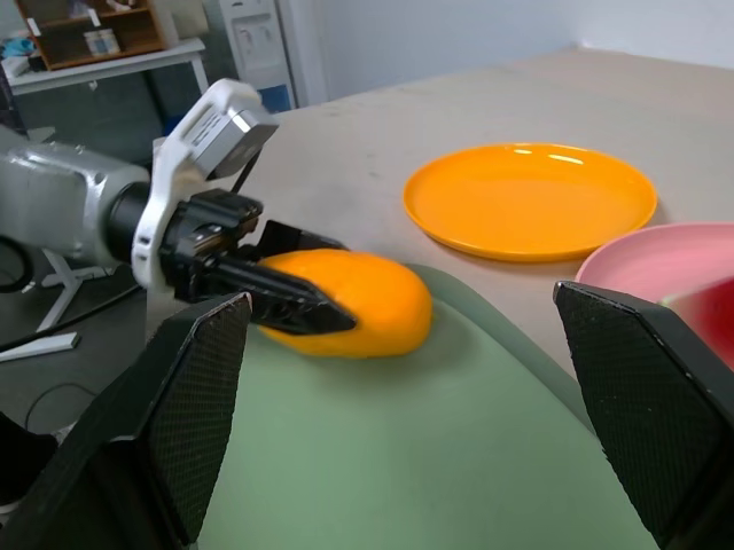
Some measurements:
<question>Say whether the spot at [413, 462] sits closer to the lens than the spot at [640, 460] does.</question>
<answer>nope</answer>
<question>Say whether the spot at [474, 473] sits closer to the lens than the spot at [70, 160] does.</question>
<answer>yep</answer>
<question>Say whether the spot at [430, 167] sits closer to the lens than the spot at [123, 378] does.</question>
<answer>nope</answer>
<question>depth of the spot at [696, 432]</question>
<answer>around 0.061 metres</answer>
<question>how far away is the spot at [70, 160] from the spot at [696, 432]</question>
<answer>around 0.300 metres</answer>
